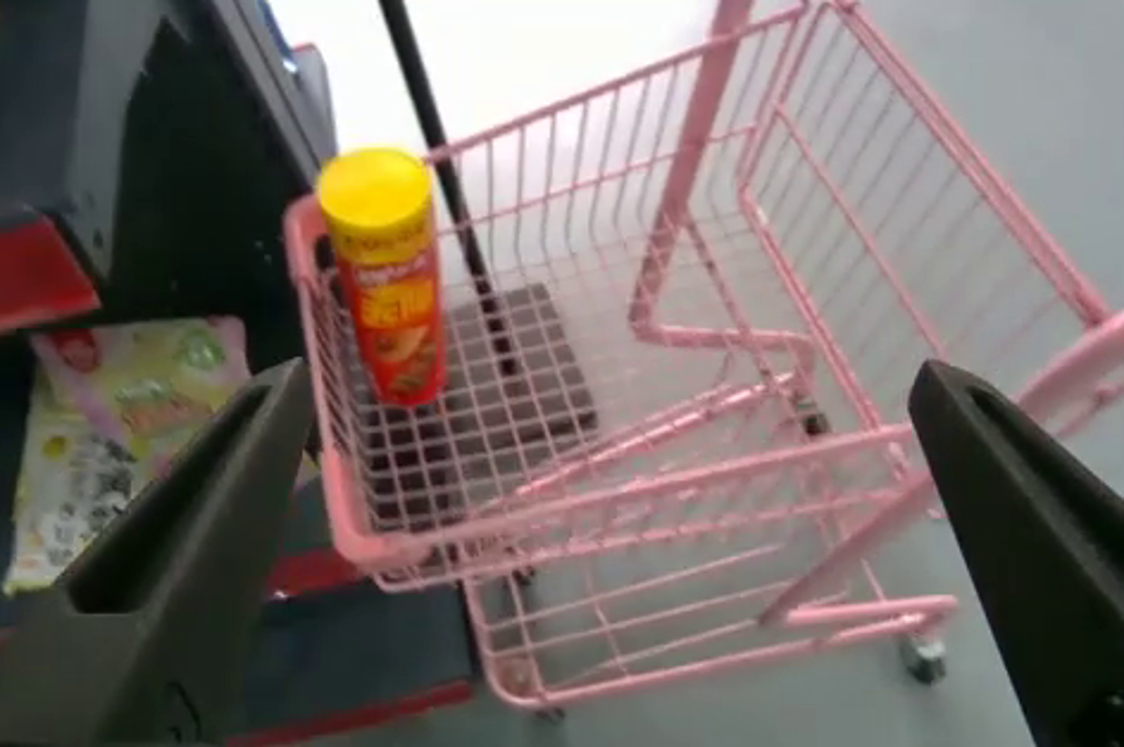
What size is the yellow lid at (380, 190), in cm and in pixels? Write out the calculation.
Physical size ≈ 6.6 cm
Edge pixels: (317, 190), (429, 190)
Apparent size = 429 - 317 = 112 px
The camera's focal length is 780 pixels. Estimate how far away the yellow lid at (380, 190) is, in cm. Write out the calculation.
Depth = focal length × physical size / apparent size = 780 × 6.6 / 112 = 46.0 cm
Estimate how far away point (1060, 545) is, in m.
0.080
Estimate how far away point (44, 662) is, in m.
0.066
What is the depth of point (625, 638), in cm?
106.2
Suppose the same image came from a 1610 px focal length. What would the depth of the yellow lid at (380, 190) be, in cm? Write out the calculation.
Depth = focal length × physical size / apparent size = 1610 × 6.6 / 112 = 94.9 cm
